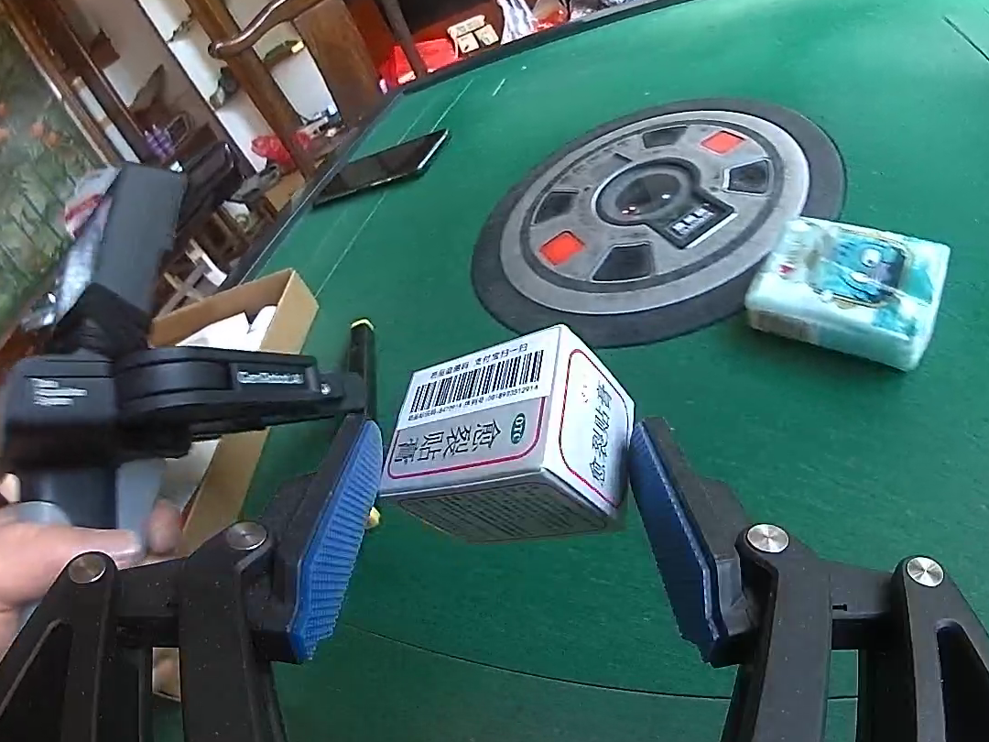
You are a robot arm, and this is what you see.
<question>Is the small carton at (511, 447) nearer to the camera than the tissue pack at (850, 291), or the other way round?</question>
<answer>the small carton</answer>
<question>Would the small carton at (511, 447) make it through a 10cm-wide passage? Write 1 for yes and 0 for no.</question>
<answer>1</answer>
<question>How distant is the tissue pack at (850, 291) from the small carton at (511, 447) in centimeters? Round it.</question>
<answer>~15cm</answer>
